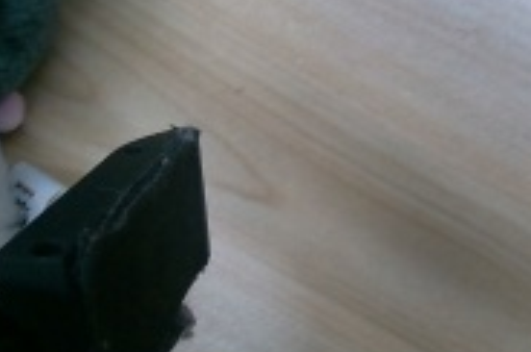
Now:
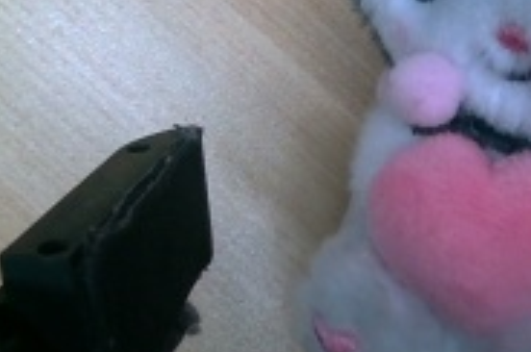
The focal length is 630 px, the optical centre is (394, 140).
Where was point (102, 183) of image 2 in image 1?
on the gripper
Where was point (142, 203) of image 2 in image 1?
on the gripper
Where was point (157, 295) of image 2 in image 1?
on the gripper
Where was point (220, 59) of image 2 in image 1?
out of view
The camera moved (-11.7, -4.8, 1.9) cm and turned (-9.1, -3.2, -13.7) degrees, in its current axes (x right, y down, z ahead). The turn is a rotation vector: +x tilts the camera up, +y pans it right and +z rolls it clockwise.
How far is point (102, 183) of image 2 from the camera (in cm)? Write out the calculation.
In image 1: it moves with the camera, so can't triangulate
Depth by eye: about 7.8 cm
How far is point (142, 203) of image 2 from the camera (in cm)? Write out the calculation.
In image 1: it moves with the camera, so can't triangulate
Depth by eye: about 7.8 cm
